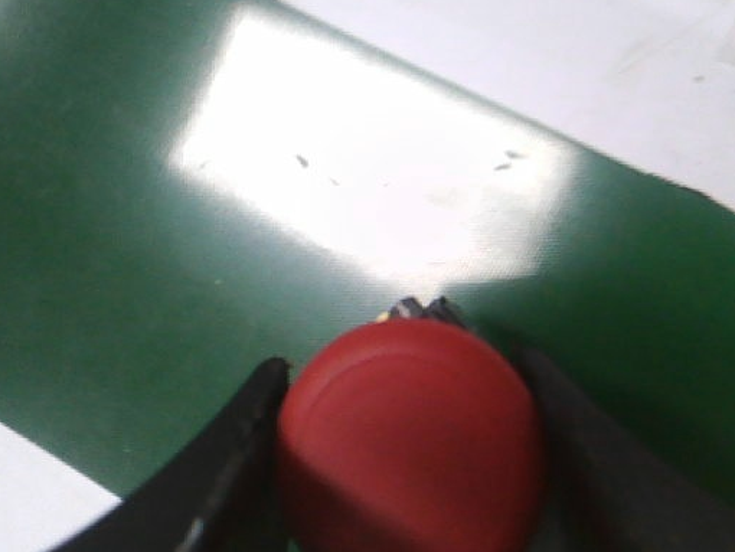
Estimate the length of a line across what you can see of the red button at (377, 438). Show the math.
Real span ≈ 3.4 cm
Edges: (278, 438), (542, 438)
Apparent span = 542 - 278 = 264 px
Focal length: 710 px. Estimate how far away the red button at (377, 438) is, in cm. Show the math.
Distance from the camera = focal length · real span / apparent span = 710 · 3.4 / 264 = 9.1 cm
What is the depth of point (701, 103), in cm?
26.1
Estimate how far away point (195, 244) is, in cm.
21.0
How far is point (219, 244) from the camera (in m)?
0.209
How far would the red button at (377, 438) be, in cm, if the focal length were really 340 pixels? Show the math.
Distance from the camera = focal length · real span / apparent span = 340 · 3.4 / 264 = 4.4 cm
